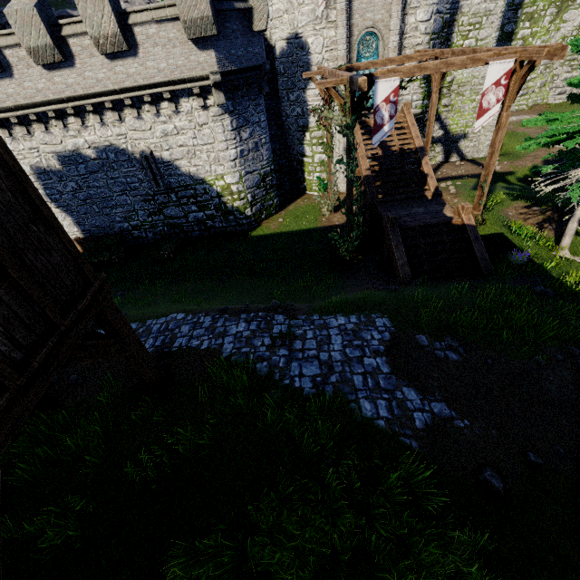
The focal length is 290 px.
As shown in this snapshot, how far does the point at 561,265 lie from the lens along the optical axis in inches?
449

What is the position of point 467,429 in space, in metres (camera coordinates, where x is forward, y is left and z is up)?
(5.65, -3.45, -2.71)

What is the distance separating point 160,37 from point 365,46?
11389 millimetres

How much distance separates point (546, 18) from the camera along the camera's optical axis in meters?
25.2

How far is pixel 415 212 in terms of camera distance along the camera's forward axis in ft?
43.0

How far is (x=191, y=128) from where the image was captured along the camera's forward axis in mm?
15594

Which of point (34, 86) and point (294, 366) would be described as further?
point (34, 86)

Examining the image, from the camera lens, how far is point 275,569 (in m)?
3.98

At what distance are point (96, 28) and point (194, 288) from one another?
11672mm

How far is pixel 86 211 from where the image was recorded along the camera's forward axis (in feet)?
59.9

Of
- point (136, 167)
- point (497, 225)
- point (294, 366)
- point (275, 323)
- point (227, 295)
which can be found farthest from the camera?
point (136, 167)

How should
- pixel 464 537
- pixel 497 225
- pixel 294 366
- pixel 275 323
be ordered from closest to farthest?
pixel 464 537 → pixel 294 366 → pixel 275 323 → pixel 497 225

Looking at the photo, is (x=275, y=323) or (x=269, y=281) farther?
(x=269, y=281)

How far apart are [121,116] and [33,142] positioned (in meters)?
5.26

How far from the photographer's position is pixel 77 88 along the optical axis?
13906 millimetres

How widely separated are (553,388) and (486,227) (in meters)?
9.08

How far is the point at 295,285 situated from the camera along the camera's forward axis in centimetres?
1305

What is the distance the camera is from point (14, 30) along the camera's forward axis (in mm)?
12172

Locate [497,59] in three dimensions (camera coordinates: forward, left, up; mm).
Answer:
(9414, -6752, 7487)

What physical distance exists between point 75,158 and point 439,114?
24.3m

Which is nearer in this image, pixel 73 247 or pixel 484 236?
pixel 73 247

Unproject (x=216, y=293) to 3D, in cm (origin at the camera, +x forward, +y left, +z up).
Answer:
(1320, 336, -14)

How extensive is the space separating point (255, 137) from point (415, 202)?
32.7 ft
